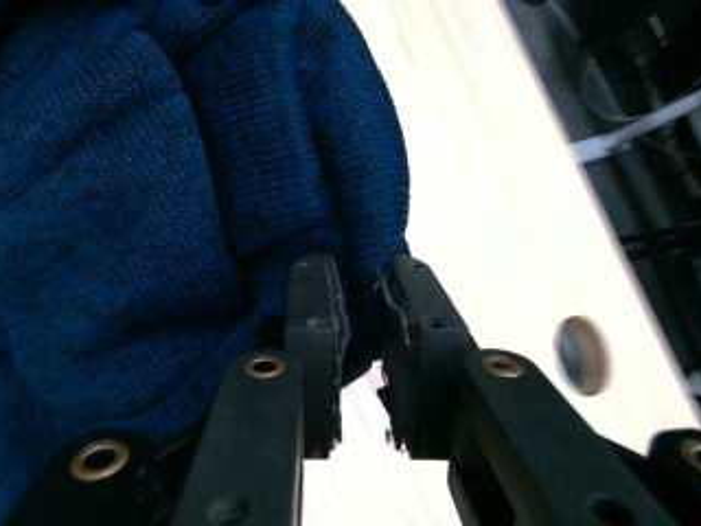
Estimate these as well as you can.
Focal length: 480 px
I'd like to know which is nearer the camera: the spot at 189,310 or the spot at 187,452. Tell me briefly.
The spot at 187,452.
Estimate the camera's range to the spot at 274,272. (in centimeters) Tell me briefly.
Maybe 13.4 centimetres.
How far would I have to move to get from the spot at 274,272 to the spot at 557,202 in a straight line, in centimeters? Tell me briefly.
26.6 centimetres
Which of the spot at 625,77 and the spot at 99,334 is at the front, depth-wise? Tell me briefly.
Going with the spot at 99,334.
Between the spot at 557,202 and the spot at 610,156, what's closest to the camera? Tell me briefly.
Pretty sure it's the spot at 557,202.
